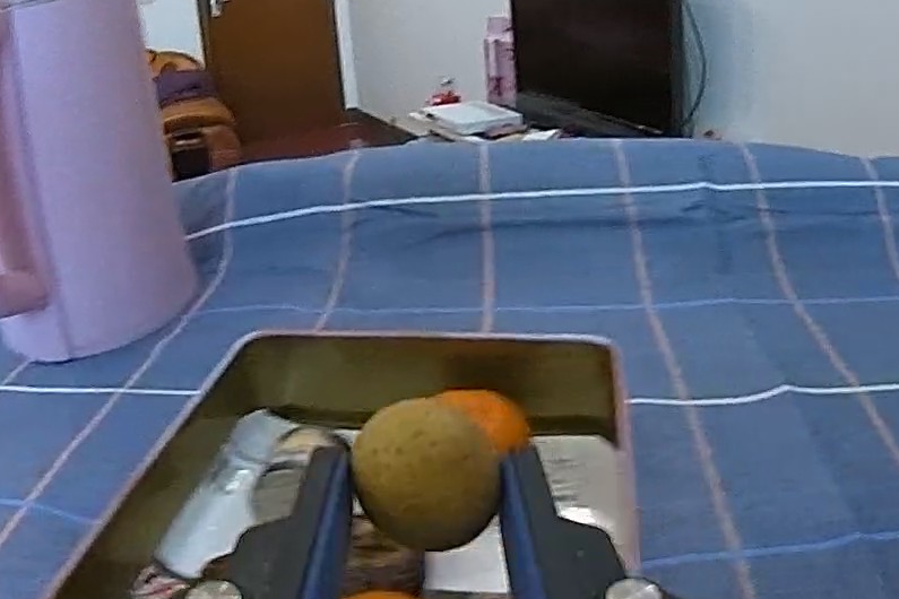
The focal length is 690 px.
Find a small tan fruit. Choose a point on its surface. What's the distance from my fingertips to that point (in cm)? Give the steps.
Where the fingertips would meet: pixel (422, 474), depth: about 13.1 cm
Small tan fruit: pixel (424, 474), depth: about 10.8 cm
Ahead = object depth - fingertip depth = 10.8 - 13.1 = -2.3 cm
Right of the fingertips: about 0.0 cm
Down from the fingertips: about -0.6 cm
Distance = sqrt(ahead^2 + right^2 + down^2) = sqrt((-2.3)^2 + 0.0^2 + (-0.6)^2) = 2.4 cm
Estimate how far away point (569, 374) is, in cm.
25.5
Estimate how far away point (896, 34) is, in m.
1.043
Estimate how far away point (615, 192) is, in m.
0.413
